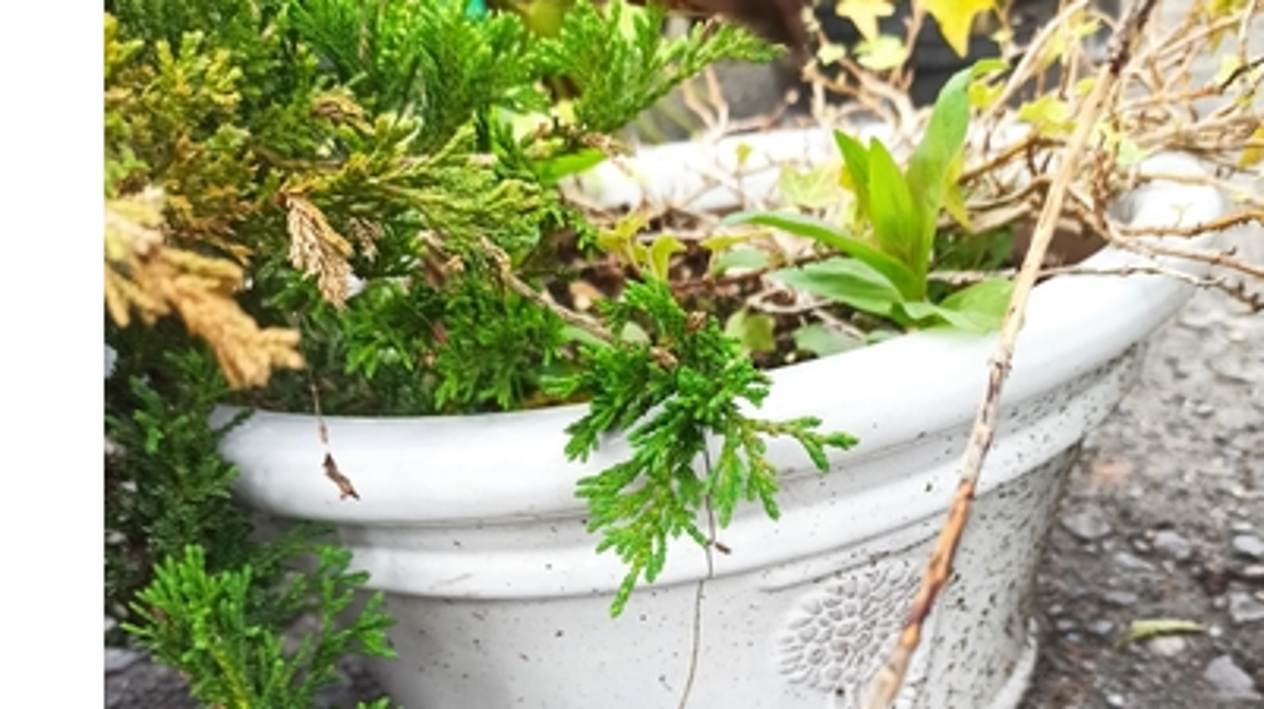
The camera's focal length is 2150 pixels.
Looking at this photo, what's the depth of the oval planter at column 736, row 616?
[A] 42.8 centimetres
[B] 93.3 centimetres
B
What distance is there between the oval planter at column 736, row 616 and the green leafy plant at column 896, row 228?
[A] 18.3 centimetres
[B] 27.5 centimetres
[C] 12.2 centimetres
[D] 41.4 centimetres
A
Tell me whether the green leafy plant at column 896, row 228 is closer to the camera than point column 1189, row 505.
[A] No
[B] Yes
B
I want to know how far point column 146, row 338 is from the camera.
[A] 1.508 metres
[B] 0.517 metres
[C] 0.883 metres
C
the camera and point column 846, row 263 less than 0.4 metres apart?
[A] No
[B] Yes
A
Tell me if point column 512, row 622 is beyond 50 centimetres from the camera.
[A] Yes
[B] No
A
